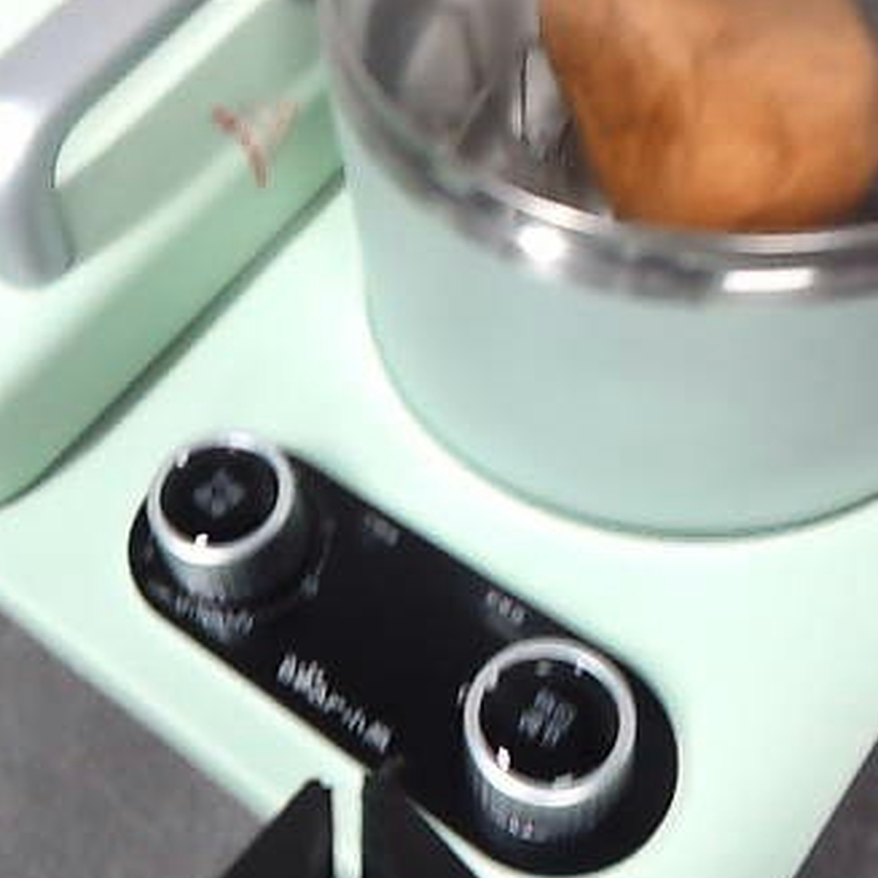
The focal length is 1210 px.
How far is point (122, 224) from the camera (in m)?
0.286
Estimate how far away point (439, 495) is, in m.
0.281
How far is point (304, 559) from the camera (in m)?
0.271
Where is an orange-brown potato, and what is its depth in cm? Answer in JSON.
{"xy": [715, 71], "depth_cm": 22.7}
